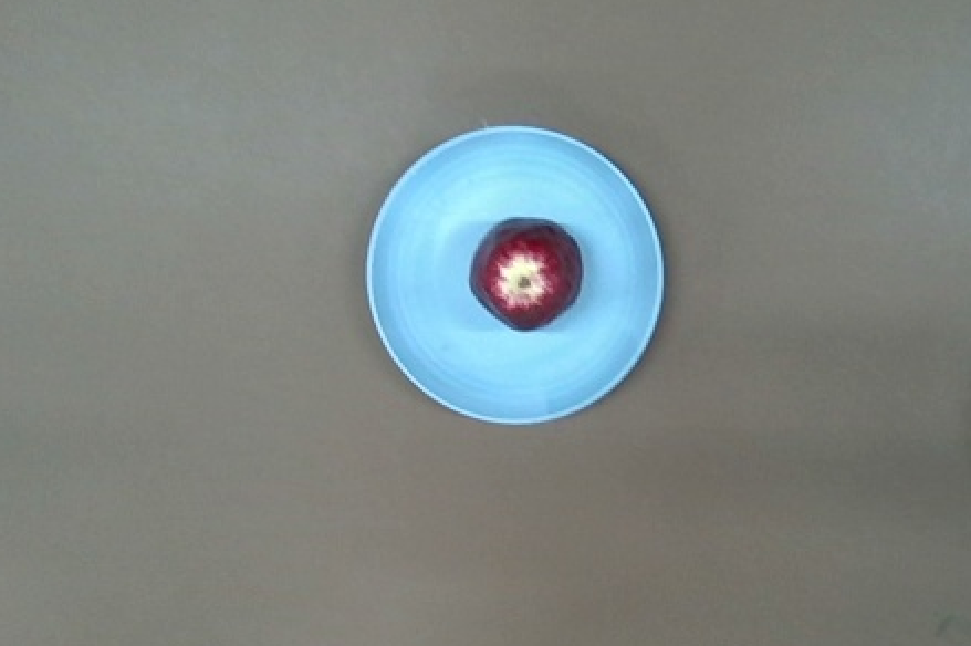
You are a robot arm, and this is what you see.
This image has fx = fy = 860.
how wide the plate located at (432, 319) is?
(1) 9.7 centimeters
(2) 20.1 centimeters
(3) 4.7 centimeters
2
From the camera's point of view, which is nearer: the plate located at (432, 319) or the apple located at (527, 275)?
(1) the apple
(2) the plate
1
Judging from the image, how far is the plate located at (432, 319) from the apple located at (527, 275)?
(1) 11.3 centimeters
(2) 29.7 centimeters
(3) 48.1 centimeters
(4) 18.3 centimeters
1
